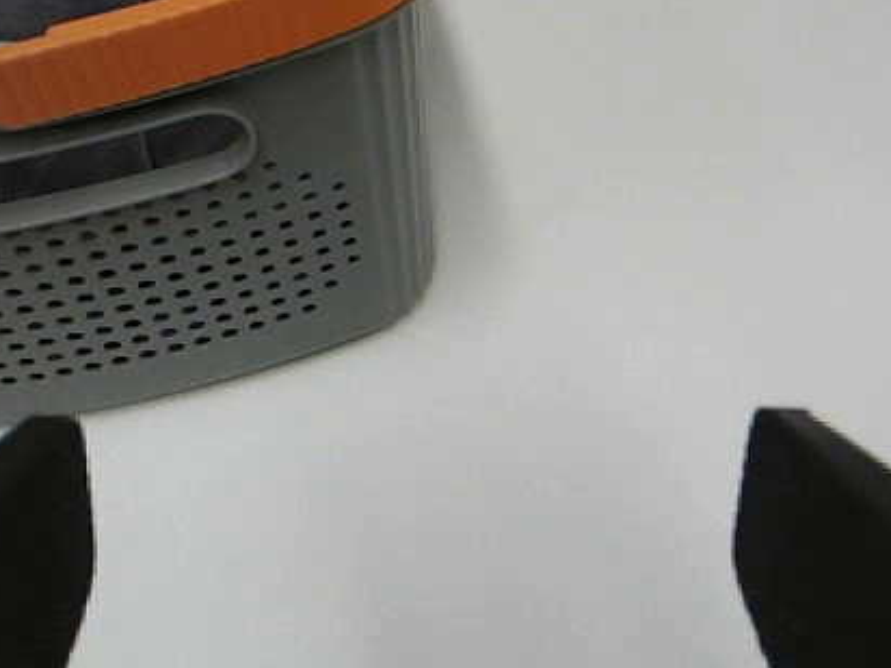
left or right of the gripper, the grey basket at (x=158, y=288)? Left
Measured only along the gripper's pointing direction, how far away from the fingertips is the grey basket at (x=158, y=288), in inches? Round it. 9 inches
